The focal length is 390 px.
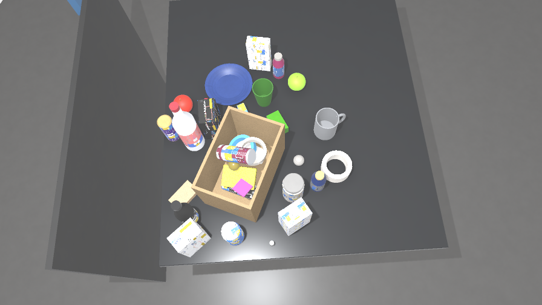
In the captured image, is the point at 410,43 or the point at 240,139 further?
the point at 410,43

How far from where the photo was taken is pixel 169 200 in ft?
4.55

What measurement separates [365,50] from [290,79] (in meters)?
0.36

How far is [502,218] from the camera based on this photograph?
2185 mm

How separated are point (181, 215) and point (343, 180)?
587 millimetres

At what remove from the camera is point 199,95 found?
5.108ft

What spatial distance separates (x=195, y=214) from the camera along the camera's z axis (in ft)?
4.26

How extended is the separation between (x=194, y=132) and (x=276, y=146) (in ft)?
1.00

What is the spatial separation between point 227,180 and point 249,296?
1022 millimetres

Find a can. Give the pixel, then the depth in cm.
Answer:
[236,154], 123.5 cm

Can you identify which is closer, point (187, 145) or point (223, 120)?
point (223, 120)

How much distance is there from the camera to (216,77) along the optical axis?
1574mm

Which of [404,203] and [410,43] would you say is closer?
[404,203]

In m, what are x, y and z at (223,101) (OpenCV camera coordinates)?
(-0.188, -0.202, 1.529)

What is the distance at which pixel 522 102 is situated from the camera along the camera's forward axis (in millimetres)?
2428

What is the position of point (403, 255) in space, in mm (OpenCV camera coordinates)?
(730, 569, 2134)

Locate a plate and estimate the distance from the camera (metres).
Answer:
(228, 84), 1.566 metres

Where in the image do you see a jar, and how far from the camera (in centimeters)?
[232,233], 123.7 centimeters

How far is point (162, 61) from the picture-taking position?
8.627 ft

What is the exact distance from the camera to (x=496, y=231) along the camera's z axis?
7.089 feet
